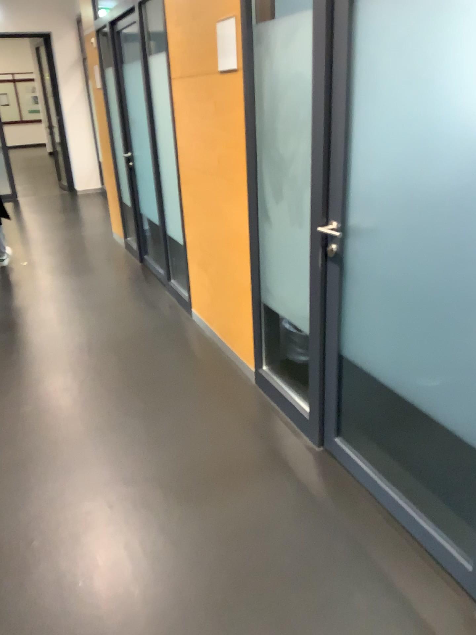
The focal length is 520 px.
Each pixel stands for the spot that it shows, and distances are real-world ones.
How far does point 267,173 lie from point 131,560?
1.65m

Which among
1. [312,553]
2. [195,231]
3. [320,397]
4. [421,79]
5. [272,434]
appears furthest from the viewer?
[195,231]

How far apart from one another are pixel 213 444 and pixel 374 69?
1657 mm

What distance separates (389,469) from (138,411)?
1.25m

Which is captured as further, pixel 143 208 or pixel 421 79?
pixel 143 208

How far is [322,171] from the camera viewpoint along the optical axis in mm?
1883

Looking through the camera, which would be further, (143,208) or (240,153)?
(143,208)

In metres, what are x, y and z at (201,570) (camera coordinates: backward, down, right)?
(-1.76, 0.87, -0.12)

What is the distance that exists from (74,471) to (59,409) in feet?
1.78

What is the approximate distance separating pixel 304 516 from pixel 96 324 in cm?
225

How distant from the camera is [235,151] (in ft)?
8.52

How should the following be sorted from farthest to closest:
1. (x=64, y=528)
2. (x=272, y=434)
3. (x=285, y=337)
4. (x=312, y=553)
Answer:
(x=285, y=337)
(x=272, y=434)
(x=64, y=528)
(x=312, y=553)

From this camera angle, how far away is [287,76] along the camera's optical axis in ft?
6.59

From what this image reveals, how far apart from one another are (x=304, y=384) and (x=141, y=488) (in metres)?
0.91

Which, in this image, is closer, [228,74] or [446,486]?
[446,486]

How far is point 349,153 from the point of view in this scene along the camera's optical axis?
5.92 ft

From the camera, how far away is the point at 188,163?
3.14 m

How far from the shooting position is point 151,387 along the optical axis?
9.49 ft

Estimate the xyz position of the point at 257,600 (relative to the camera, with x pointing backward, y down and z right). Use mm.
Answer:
(-1652, 914, 66)

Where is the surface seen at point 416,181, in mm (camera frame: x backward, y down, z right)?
(-1517, -375, 520)

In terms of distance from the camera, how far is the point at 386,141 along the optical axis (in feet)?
5.26

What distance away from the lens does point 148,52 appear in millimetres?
4016

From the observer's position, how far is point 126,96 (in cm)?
458
